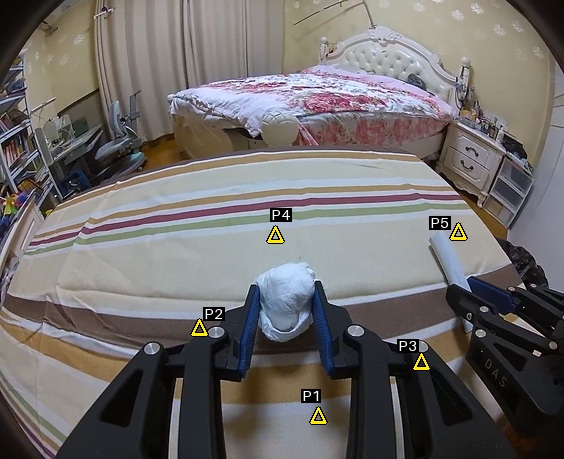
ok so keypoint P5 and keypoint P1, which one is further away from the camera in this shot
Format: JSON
{"result": "keypoint P5"}
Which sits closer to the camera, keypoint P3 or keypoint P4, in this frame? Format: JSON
{"result": "keypoint P3"}
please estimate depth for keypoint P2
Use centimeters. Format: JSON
{"result_cm": 13.0}
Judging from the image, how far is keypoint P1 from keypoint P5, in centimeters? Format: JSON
{"result_cm": 22.5}
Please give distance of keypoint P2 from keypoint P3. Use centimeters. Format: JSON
{"result_cm": 13.1}
